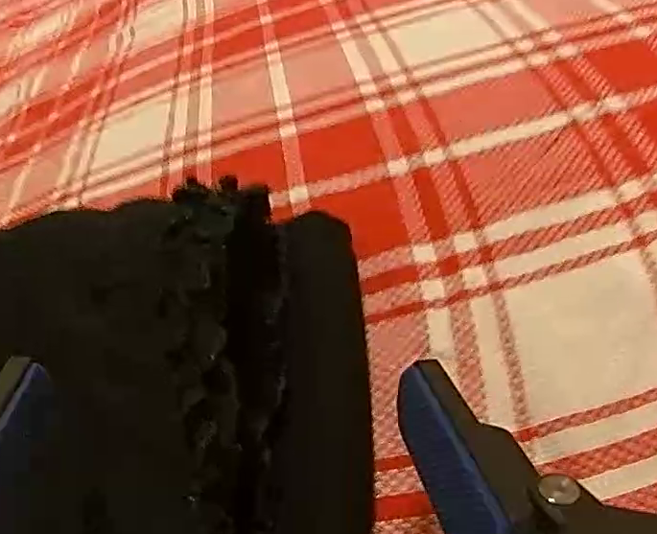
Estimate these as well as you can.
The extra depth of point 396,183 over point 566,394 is six centimetres.
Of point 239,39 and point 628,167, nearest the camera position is point 628,167.
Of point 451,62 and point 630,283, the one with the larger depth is point 451,62.
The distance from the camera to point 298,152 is twenty-four centimetres.
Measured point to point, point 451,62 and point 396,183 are eight centimetres apart.
